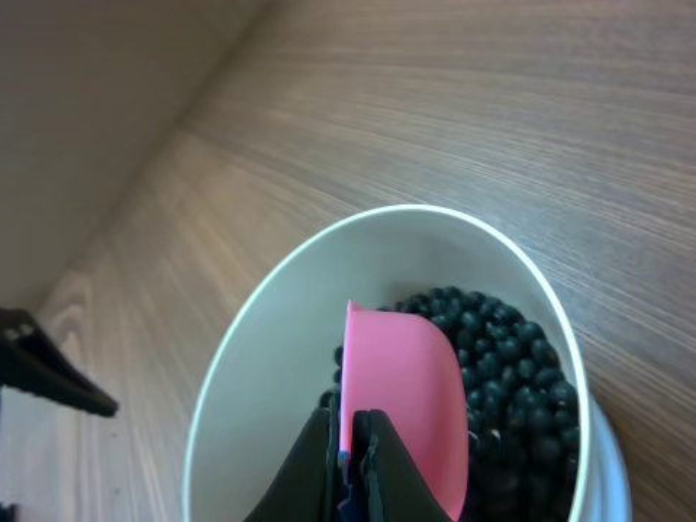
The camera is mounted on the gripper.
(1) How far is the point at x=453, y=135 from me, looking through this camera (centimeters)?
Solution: 35 cm
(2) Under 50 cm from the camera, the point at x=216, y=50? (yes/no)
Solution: no
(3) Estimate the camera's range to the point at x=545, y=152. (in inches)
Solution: 11 in
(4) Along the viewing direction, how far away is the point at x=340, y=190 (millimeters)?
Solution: 406 mm
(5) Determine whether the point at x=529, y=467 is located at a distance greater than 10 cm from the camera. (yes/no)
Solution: yes
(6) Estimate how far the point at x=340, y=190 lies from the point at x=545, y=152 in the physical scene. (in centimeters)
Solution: 18 cm
